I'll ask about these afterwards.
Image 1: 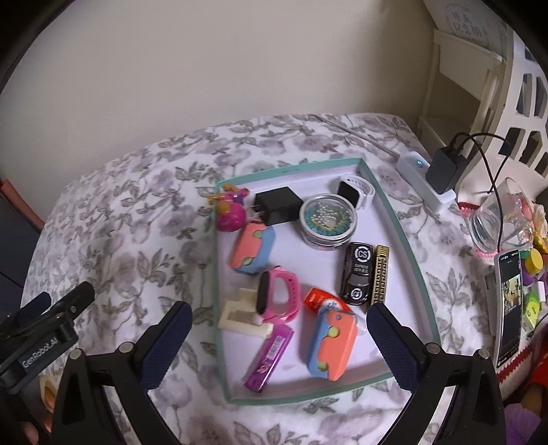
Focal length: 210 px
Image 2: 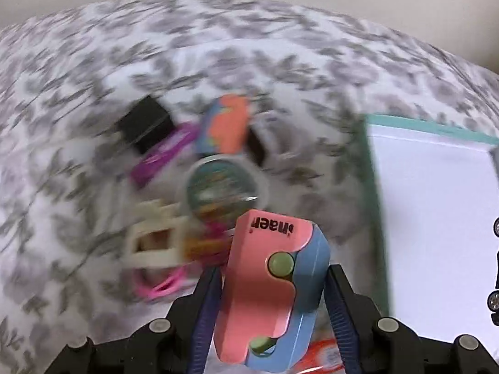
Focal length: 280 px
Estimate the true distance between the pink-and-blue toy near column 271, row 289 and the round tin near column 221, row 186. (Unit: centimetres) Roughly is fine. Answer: 13
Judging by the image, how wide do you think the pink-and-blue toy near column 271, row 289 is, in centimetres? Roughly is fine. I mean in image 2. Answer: 4
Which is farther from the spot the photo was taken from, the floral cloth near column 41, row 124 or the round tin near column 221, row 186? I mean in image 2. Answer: floral cloth
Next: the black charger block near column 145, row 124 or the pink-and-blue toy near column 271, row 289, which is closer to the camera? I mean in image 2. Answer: pink-and-blue toy
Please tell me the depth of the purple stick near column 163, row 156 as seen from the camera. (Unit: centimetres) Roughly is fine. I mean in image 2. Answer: 25
